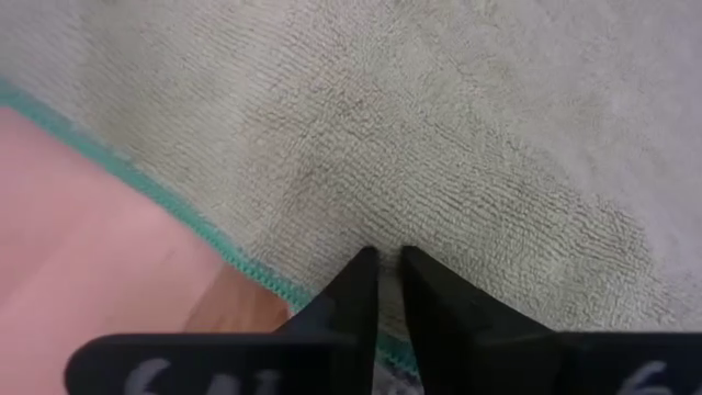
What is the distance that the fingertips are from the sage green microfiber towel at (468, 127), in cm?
Estimated at 5.2 cm.
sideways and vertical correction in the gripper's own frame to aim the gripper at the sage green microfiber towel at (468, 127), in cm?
Move 2.8 cm right and 3.8 cm up.
